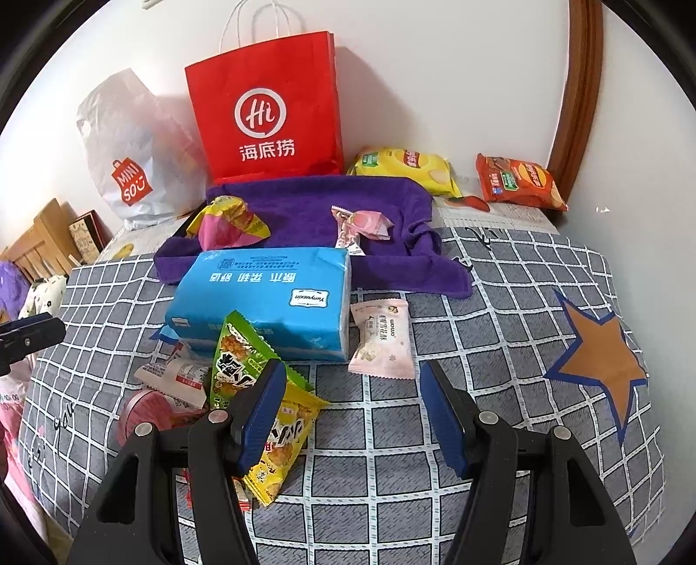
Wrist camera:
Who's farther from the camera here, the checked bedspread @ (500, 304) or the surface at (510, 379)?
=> The checked bedspread @ (500, 304) is further.
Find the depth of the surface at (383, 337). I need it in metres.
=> Maybe 0.214 metres.
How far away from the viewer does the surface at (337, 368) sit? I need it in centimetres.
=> Maybe 21.2 centimetres.
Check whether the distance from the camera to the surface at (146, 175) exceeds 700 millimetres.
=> Nope
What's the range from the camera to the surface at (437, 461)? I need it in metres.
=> It's 0.154 metres away.
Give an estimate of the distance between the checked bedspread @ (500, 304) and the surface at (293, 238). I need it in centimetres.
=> Roughly 25.5 centimetres in a straight line.
